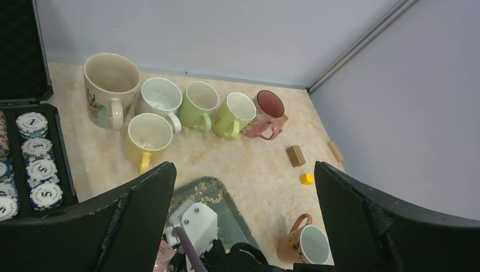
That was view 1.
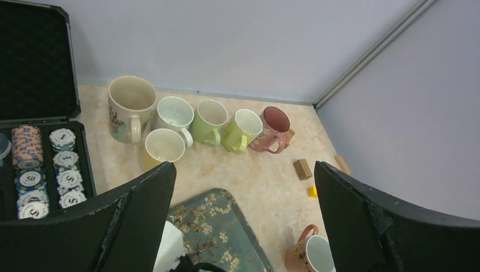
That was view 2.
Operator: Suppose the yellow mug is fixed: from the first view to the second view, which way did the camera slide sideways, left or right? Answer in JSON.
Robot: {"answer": "left"}
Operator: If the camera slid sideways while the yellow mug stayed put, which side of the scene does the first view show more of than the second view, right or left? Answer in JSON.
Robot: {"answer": "right"}
